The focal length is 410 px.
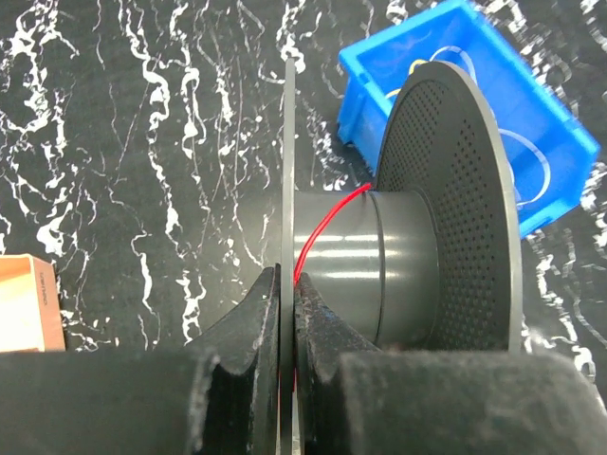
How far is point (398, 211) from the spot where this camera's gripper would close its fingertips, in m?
0.064

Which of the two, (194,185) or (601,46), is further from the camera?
(601,46)

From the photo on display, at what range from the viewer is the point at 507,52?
399 mm

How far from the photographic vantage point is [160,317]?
0.404m

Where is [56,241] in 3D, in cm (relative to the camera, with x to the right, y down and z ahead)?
(-25.8, 1.4, 41.8)

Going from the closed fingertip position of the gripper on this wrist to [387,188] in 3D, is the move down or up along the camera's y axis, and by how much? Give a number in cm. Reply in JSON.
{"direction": "up", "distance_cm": 4.2}

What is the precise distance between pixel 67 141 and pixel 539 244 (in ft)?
1.779

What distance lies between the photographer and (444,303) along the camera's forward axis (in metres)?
0.161

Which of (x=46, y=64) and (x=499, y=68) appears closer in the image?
(x=499, y=68)

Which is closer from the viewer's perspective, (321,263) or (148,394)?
(148,394)

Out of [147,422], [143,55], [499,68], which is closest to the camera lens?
[147,422]

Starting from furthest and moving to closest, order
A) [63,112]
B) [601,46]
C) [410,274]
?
1. [601,46]
2. [63,112]
3. [410,274]

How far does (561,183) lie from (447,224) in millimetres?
326

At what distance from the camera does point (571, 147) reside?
1.259 ft

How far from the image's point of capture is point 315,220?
17.8 cm

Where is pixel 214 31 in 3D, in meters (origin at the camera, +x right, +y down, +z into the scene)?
(-0.112, -0.248, 0.516)

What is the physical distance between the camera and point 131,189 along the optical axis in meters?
0.442

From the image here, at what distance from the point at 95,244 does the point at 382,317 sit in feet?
1.161

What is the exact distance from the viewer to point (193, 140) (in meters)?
0.466

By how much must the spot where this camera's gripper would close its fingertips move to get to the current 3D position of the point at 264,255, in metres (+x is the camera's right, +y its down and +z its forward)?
(-0.035, 0.010, 0.283)

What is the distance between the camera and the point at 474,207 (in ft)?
0.457

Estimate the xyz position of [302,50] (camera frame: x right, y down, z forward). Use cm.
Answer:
(-0.2, -22.3, 51.7)

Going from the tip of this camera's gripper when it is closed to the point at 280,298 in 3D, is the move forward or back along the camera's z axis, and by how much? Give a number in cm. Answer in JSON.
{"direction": "back", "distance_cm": 3.3}

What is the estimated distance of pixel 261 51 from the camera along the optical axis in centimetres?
51.2

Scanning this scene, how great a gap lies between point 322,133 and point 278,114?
0.057 m

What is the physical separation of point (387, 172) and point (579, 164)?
0.259 meters

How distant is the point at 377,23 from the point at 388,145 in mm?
380
